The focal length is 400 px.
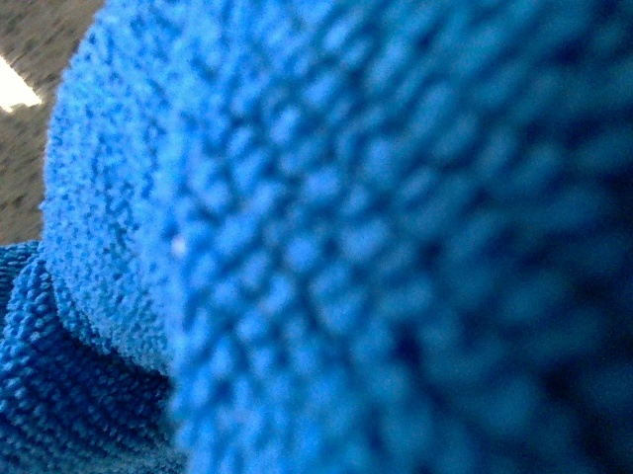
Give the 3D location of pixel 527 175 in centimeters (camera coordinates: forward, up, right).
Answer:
(1.9, 0.3, 1.0)

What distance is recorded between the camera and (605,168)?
0.019 metres

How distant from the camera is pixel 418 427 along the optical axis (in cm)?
1.9

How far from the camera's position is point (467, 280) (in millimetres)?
19

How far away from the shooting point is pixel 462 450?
1.8 cm

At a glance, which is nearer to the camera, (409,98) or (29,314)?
(409,98)

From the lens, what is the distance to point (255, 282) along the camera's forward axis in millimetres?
22

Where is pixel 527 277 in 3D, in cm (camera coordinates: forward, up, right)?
(1.9, -0.2, 1.0)

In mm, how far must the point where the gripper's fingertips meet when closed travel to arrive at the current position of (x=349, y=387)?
83

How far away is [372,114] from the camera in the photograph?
0.068ft

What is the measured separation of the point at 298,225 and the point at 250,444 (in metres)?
0.012

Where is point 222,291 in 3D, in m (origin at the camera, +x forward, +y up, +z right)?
(0.022, -0.003, -0.005)

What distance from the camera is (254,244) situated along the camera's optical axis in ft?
0.072

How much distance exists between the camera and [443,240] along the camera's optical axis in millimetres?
19

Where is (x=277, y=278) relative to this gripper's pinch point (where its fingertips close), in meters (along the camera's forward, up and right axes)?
(-0.079, 0.020, -0.010)

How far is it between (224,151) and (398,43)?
0.037 ft

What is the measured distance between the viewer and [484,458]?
18mm

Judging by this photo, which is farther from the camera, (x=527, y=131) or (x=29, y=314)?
(x=29, y=314)

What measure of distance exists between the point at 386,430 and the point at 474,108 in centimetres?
1.6
